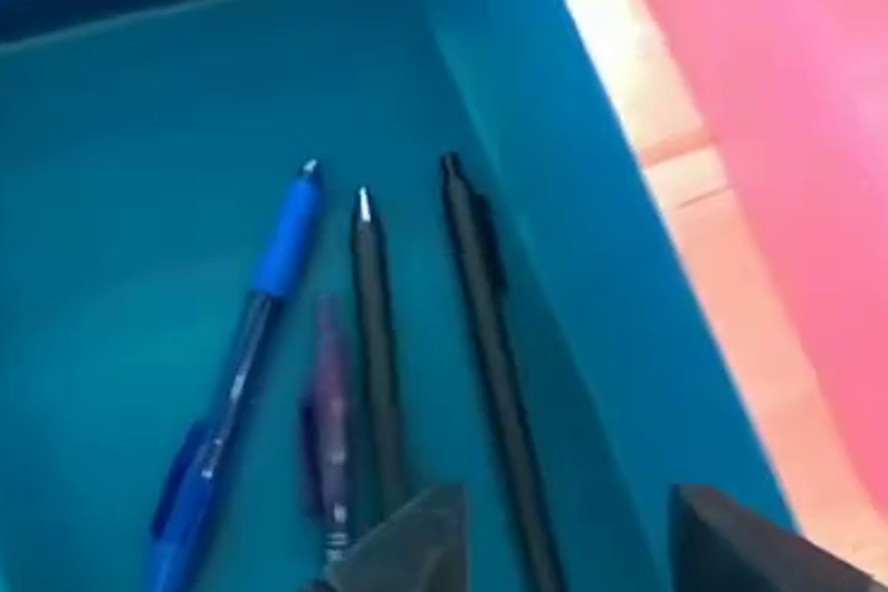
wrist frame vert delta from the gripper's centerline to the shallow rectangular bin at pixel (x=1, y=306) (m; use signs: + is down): -0.003
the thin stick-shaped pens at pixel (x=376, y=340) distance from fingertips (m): 0.132
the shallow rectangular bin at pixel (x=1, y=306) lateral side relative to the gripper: left
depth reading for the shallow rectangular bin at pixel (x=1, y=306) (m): 0.211
